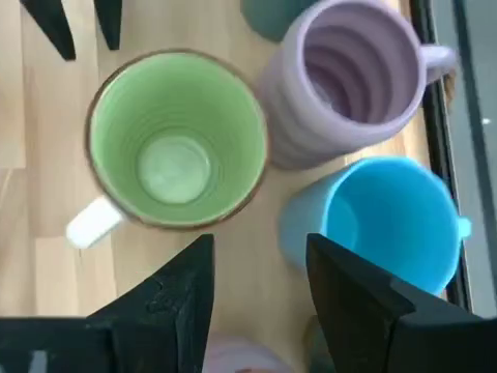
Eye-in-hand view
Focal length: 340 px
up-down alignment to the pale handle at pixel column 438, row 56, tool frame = 6 cm up
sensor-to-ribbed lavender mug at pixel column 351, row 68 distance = 22 cm
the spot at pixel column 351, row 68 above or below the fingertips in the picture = Above
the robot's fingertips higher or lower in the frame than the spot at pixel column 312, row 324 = Higher
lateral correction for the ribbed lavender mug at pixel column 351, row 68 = Right
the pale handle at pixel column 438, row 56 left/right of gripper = Right
